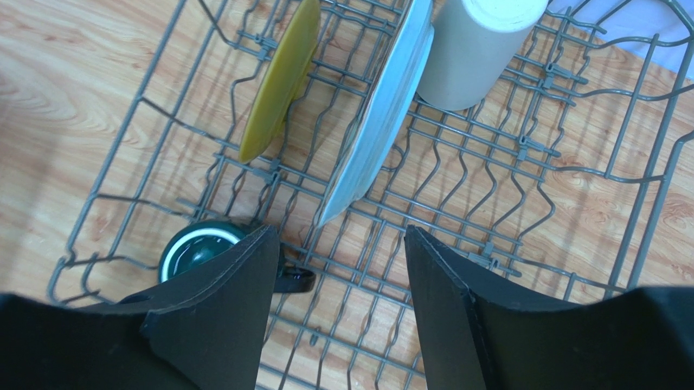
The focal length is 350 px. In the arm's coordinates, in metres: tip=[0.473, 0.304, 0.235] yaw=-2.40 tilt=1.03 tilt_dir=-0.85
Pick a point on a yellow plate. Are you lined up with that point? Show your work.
Yellow plate: at (288, 69)
Where the gripper would land if lowered straight down: (336, 240)
Error right in the picture ≈ -0.034 m
Error up in the picture ≈ 0.117 m
Picture right, in the arm's axes = (cos(yaw), sin(yaw)) = (cos(-2.40), sin(-2.40)) = (-0.737, -0.675)
Picture up, in the arm's axes = (-sin(yaw), cos(yaw)) = (0.675, -0.737)
Move = error right × picture right + error up × picture up = -0.034 × (-0.737, -0.675) + 0.117 × (0.675, -0.737) = (0.104, -0.063) m
Goal = tip + move = (0.473, 0.304) + (0.104, -0.063) = (0.577, 0.241) m
Distance to move = √(0.104² + (-0.063)²) = 0.122 m
Lined up (within 0.02 m)? 0.122 ≥ 0.02, so no
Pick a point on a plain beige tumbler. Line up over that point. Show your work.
Plain beige tumbler: at (483, 27)
Where the gripper would land if lowered straight down: (336, 240)
Error right in the picture ≈ 0.097 m
Error up in the picture ≈ 0.138 m
Picture right, in the arm's axes = (cos(yaw), sin(yaw)) = (cos(-2.40), sin(-2.40)) = (-0.737, -0.675)
Picture up, in the arm's axes = (-sin(yaw), cos(yaw)) = (0.675, -0.737)
Move = error right × picture right + error up × picture up = 0.097 × (-0.737, -0.675) + 0.138 × (0.675, -0.737) = (0.022, -0.167) m
Goal = tip + move = (0.473, 0.304) + (0.022, -0.167) = (0.495, 0.137) m
Distance to move = √(0.022² + (-0.167)²) = 0.168 m
Lined up before the move (within 0.02 m)? 0.168 ≥ 0.02, so no
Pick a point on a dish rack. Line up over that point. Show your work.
Dish rack: at (492, 177)
Where the gripper would land if lowered straight down: (336, 240)
Error right in the picture ≈ 0.164 m
Error up in the picture ≈ 0.064 m
Picture right, in the arm's axes = (cos(yaw), sin(yaw)) = (cos(-2.40), sin(-2.40)) = (-0.737, -0.675)
Picture up, in the arm's axes = (-sin(yaw), cos(yaw)) = (0.675, -0.737)
Move = error right × picture right + error up × picture up = 0.164 × (-0.737, -0.675) + 0.064 × (0.675, -0.737) = (-0.078, -0.158) m
Goal = tip + move = (0.473, 0.304) + (-0.078, -0.158) = (0.395, 0.146) m
Distance to move = √((-0.078)² + (-0.158)²) = 0.176 m
Lined up before the move (within 0.02 m)? 0.176 ≥ 0.02, so no
